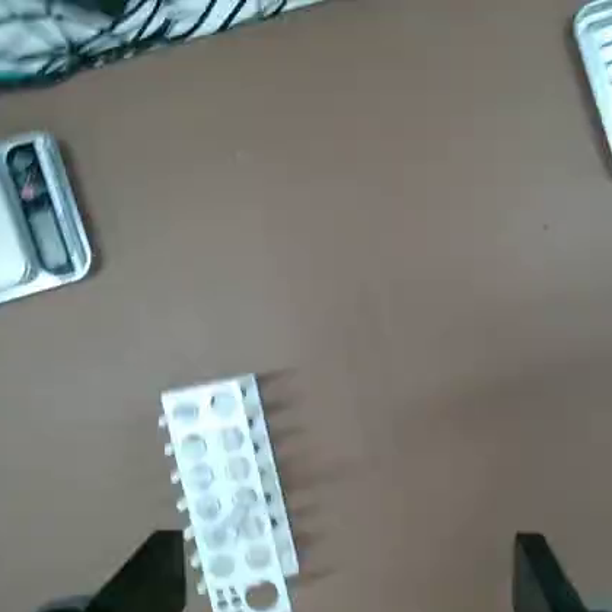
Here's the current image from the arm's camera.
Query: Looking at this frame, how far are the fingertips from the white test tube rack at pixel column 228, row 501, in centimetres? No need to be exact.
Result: 39
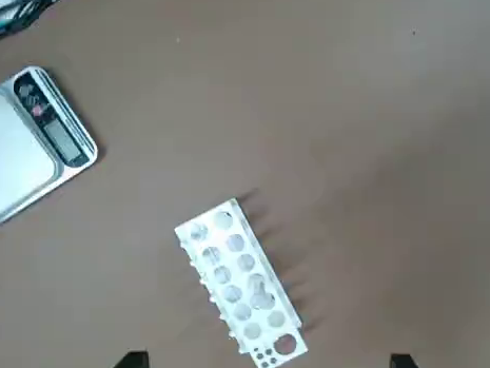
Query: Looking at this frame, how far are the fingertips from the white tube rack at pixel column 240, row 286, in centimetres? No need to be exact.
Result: 37
